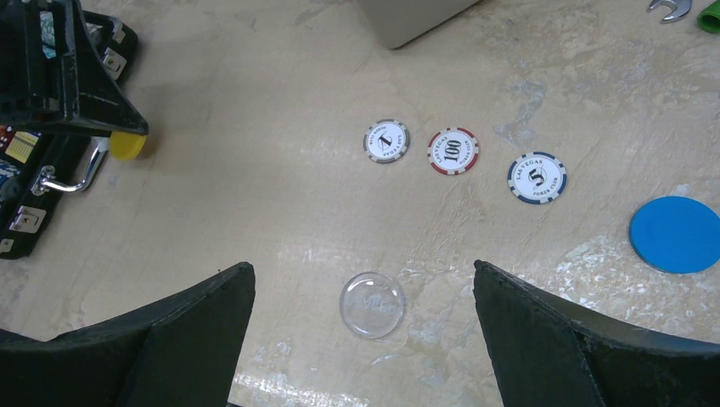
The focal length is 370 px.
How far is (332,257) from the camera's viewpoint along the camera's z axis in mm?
306

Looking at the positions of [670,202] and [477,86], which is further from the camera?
[477,86]

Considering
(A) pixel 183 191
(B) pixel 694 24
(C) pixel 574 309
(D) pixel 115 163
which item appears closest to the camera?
(C) pixel 574 309

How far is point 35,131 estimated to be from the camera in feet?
1.054

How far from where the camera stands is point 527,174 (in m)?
0.273

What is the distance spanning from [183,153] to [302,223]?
6.48 inches

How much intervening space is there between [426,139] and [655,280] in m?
0.185

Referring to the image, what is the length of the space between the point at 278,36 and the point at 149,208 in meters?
0.224

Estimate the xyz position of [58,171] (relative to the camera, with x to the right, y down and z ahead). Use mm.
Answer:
(-347, -42, 409)

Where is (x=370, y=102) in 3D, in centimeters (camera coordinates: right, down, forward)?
(0.3, -9.5, 33.0)

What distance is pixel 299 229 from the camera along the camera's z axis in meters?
0.322

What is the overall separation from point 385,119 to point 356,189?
6.6cm

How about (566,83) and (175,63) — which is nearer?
(566,83)

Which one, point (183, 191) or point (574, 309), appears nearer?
point (574, 309)

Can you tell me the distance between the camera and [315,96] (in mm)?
349

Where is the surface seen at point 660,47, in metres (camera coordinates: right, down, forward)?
(0.215, -0.118, 0.266)

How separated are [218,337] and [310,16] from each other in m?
0.355

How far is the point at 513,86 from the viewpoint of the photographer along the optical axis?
0.961ft

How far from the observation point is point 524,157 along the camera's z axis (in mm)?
276

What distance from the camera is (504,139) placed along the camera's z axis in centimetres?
28.5

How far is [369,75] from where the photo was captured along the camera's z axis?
33.6 centimetres

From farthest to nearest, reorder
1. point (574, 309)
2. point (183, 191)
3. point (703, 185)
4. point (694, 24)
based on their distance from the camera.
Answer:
point (183, 191), point (694, 24), point (703, 185), point (574, 309)

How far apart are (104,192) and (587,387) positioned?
47.7cm

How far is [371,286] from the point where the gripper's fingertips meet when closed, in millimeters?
146

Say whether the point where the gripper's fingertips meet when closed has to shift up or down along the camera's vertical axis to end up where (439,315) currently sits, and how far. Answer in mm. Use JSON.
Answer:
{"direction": "down", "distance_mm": 53}

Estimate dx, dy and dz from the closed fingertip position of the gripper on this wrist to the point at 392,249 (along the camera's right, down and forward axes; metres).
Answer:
(0.022, 0.006, 0.144)

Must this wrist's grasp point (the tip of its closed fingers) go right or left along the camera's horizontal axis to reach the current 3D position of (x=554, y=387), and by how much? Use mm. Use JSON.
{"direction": "right", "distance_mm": 45}
